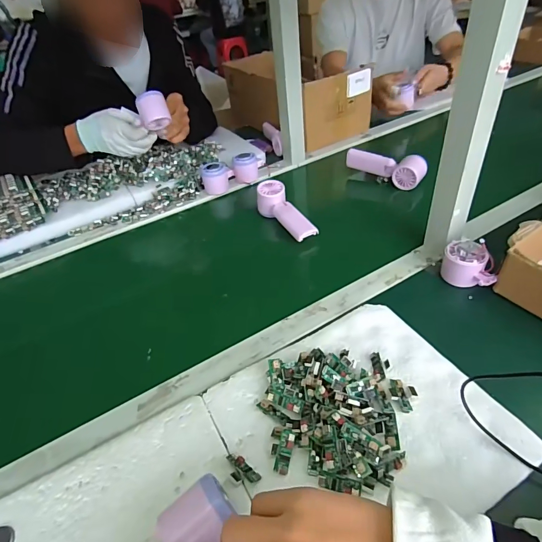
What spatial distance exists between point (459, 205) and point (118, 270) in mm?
659

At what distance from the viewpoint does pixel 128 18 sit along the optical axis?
2.691 feet

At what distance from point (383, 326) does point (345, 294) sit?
0.083 m

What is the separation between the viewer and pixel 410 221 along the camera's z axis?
798 mm

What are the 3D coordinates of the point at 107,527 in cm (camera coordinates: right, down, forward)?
(-15.2, 23.8, 34.5)

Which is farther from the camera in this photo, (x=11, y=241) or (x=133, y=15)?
(x=133, y=15)

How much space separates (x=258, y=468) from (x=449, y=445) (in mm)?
193

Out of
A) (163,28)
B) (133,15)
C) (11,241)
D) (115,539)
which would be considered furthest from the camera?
(163,28)

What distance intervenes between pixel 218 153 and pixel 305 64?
1469 millimetres

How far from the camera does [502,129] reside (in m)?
1.099

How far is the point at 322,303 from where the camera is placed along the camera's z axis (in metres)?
0.550

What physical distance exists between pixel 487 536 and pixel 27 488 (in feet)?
1.374

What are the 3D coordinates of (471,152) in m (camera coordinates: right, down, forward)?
(0.260, -0.155, 0.484)

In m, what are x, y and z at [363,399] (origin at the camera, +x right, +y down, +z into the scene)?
(0.100, 0.139, 0.403)

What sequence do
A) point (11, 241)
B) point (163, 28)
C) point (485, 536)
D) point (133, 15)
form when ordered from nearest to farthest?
point (485, 536)
point (11, 241)
point (133, 15)
point (163, 28)

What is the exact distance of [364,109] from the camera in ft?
3.063

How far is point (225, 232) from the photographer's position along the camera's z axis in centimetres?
94.4

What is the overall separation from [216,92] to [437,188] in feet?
4.674

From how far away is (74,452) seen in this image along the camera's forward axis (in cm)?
41.1

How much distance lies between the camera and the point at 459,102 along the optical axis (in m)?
0.461

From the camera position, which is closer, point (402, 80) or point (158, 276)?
point (158, 276)

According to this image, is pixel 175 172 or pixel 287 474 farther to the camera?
pixel 175 172

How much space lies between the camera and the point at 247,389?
17.34 inches
